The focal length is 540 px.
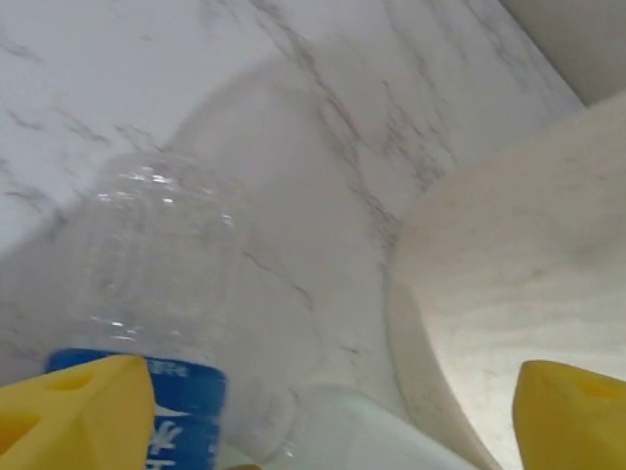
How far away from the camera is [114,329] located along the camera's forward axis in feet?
0.757

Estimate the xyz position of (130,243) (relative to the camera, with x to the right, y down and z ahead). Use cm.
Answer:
(-8.1, 0.4, 24.2)

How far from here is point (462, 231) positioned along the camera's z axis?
11.21 inches

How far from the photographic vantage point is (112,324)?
231mm

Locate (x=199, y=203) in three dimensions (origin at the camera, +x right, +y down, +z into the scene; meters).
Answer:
(-0.055, -0.015, 0.265)

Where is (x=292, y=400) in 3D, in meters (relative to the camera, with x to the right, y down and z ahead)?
(-0.010, 0.082, 0.273)

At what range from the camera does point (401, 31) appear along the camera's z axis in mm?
385

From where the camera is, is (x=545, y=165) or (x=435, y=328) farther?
(x=435, y=328)

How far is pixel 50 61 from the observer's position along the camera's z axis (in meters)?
0.238

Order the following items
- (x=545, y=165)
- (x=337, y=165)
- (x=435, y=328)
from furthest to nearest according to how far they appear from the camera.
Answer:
(x=337, y=165) → (x=435, y=328) → (x=545, y=165)

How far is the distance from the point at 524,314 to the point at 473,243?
0.048m

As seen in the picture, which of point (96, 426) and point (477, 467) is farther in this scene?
point (477, 467)

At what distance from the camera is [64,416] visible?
72 mm

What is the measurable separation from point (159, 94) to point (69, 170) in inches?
2.34

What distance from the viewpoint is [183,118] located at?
0.884 feet

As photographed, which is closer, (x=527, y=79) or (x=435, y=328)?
(x=435, y=328)

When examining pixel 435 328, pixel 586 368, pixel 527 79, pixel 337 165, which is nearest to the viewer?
pixel 586 368

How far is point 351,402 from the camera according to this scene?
292 mm

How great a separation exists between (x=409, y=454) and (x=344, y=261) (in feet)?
0.369

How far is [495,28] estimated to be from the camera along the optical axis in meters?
0.464

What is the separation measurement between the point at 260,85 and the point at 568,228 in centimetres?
17.7

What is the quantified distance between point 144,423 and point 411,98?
1.060ft

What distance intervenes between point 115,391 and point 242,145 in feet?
0.708
